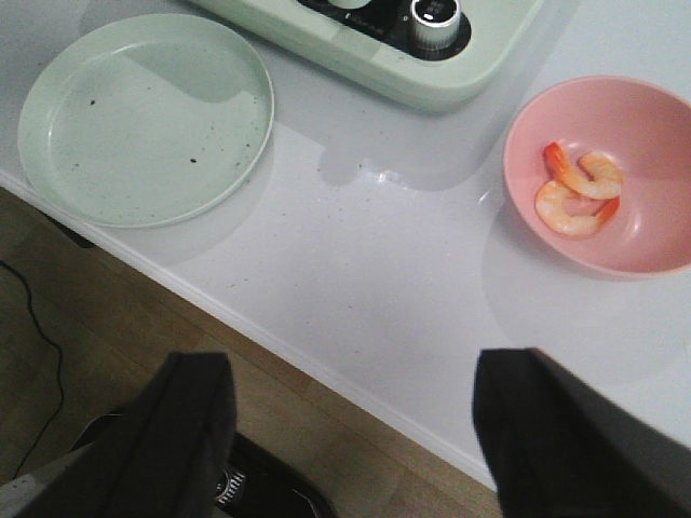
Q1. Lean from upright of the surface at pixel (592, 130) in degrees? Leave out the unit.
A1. 29

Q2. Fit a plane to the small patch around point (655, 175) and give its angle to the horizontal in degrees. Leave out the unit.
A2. 43

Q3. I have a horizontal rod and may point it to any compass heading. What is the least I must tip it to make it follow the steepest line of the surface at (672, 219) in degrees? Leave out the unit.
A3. 47

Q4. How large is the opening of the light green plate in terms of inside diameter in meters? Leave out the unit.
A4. 0.174

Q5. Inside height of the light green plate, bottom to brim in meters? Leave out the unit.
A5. 0.016

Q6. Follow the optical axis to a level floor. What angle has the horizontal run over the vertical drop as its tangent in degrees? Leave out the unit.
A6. 21

